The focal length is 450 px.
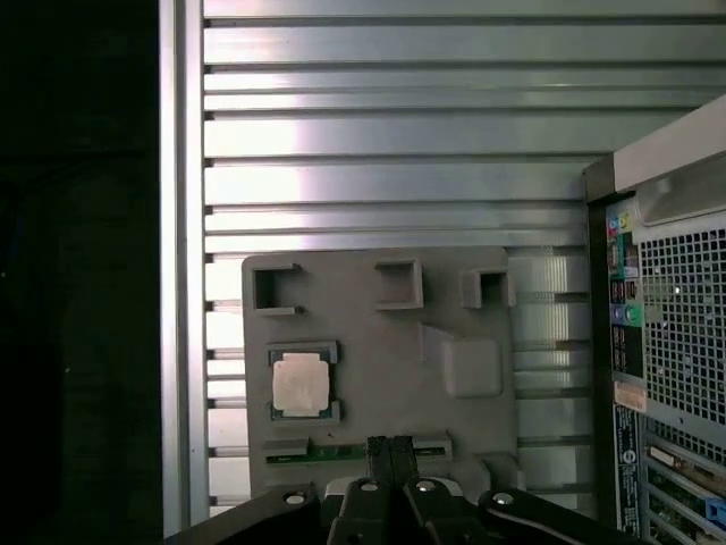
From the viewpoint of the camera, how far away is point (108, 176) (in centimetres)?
119.8

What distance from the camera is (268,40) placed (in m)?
0.378

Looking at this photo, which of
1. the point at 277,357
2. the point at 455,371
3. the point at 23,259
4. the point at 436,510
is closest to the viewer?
the point at 436,510

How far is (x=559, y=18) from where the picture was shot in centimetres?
38.1

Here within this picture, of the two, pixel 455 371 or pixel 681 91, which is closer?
pixel 455 371

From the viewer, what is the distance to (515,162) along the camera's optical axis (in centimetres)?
37.8

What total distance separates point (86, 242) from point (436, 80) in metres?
1.148

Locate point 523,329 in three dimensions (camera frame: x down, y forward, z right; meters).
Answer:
(0.043, 0.374, 0.135)

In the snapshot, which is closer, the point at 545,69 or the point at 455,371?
the point at 455,371

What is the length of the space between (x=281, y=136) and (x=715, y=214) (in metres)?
0.305

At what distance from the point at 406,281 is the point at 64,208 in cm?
119.7

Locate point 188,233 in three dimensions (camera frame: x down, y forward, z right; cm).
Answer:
(-3.8, 37.2, -14.3)

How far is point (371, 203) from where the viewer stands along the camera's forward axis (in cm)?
37.6

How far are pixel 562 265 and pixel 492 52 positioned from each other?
18.9 centimetres

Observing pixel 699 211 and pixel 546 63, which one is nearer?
pixel 699 211

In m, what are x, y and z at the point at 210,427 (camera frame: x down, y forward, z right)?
(0.122, 0.367, -0.124)

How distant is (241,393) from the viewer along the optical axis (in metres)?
0.368

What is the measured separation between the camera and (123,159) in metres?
1.198

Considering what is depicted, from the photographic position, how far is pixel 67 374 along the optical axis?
1.189 m

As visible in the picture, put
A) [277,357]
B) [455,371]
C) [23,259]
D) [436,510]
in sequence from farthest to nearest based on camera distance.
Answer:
[23,259] → [277,357] → [455,371] → [436,510]

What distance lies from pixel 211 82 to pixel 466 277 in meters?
0.267

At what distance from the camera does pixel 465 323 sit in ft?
1.209

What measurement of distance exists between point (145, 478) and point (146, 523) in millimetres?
122
